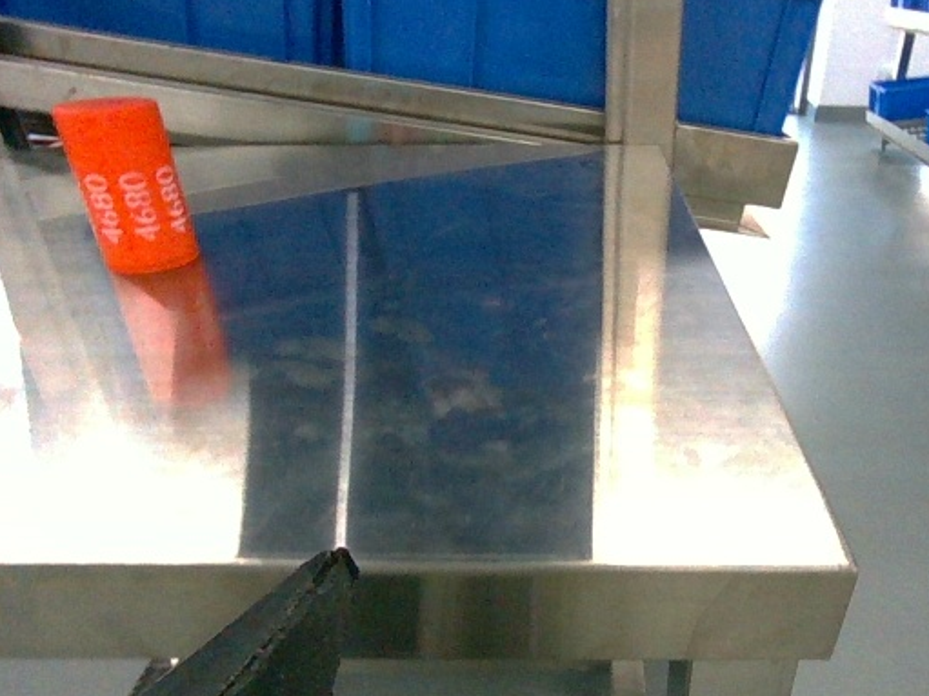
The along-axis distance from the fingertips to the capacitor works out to 0.29 m.
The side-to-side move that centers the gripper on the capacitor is 0.24 m to the left.
